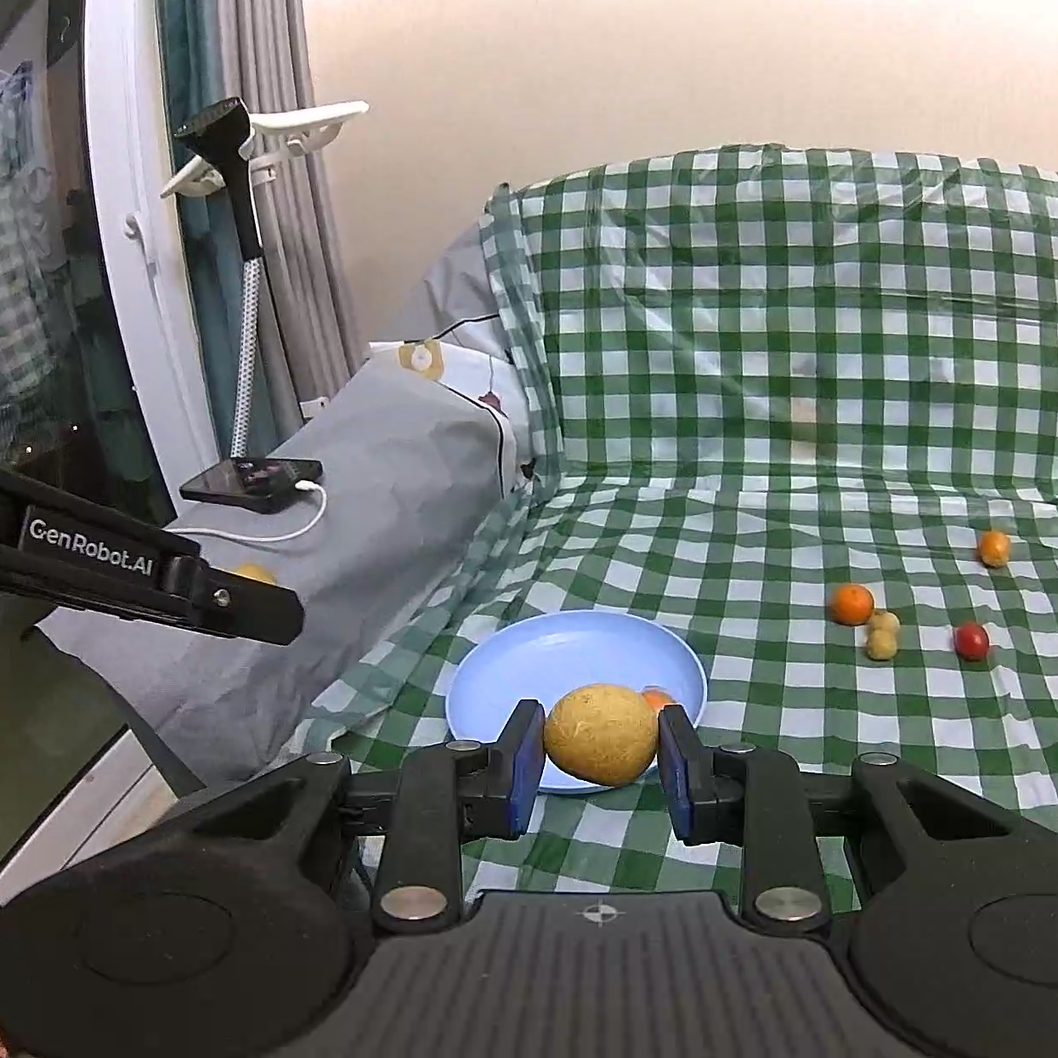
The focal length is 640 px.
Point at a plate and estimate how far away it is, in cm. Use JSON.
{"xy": [544, 658], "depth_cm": 53.9}
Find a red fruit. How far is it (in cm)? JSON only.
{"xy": [969, 638], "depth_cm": 48.0}
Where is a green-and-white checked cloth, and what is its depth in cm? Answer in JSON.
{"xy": [794, 374], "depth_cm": 75.6}
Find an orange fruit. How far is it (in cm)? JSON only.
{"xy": [851, 603], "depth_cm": 54.0}
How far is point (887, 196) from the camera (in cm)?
63.7
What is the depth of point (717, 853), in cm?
36.8
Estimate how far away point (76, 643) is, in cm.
34.4
